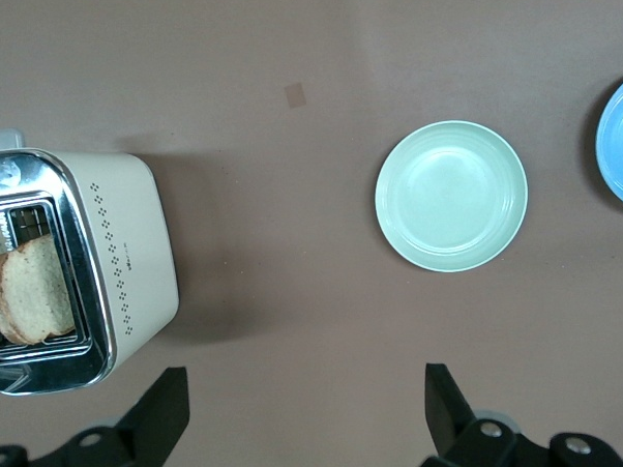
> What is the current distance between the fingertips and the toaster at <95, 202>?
around 35.1 cm
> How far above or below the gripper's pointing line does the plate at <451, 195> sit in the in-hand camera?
6.6 cm up
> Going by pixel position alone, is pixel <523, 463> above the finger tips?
no
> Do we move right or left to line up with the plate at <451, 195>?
right
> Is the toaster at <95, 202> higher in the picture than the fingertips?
yes
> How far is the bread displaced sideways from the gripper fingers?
28.2 cm to the left
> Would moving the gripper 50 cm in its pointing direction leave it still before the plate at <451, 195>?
no
